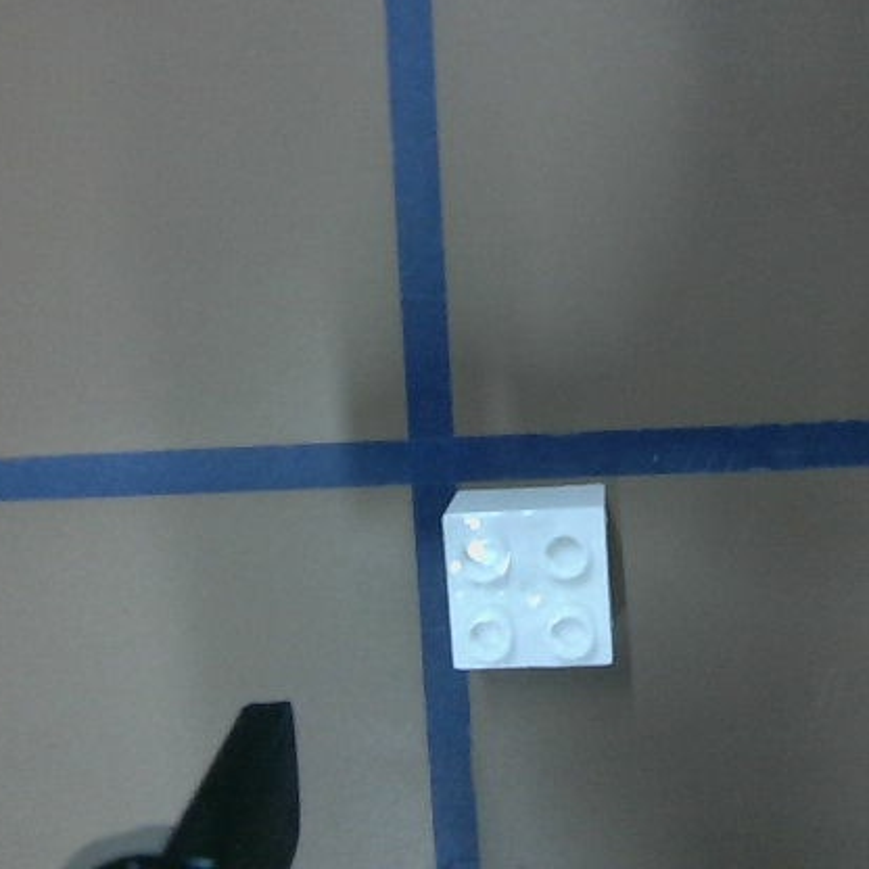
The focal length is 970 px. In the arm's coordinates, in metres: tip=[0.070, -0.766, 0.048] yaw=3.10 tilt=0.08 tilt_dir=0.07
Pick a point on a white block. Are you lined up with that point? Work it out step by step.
White block: at (525, 550)
Spot straight below the gripper: (584, 657)
Gap right in the image ≈ -0.012 m
Gap up in the image ≈ 0.021 m
Image right, in the arm's axes = (cos(yaw), sin(yaw)) = (cos(3.10), sin(3.10)) = (-0.999, 0.042)
Image up, in the arm's axes = (-sin(yaw), cos(yaw)) = (-0.042, -0.999)
Move = gap right * image right + gap up * image up = -0.012 * (-0.999, 0.042) + 0.021 * (-0.042, -0.999) = (0.011, -0.021) m
Goal = tip + move = (0.070, -0.766) + (0.011, -0.021) = (0.081, -0.787) m
Distance to move = sqrt(0.011^2 + (-0.021)^2) = 0.024 m
Lined up (within 0.02 m)? 0.024 >= 0.02, so no
